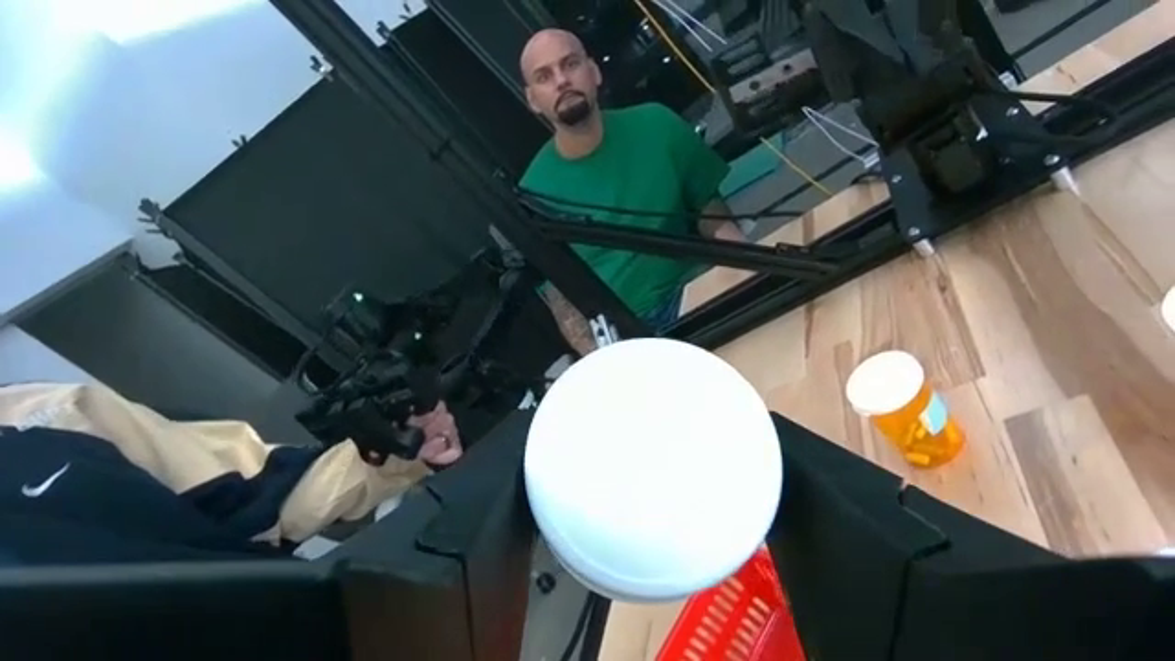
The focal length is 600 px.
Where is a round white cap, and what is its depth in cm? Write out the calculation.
Position in the image: (654, 461)
Edges: (607, 345), (698, 590)
Size in pixels = √((698 - 607)² + (590 - 345)²) = 261 px
Actual size ≈ 3.5 cm
Depth = focal length · actual size / size in pixels = 600 · 3.5 / 261 = 8.0 cm
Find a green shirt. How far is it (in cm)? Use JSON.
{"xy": [654, 171], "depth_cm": 137.7}
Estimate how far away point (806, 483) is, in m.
0.081
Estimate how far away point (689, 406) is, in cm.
8.3
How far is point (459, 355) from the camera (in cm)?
79.5
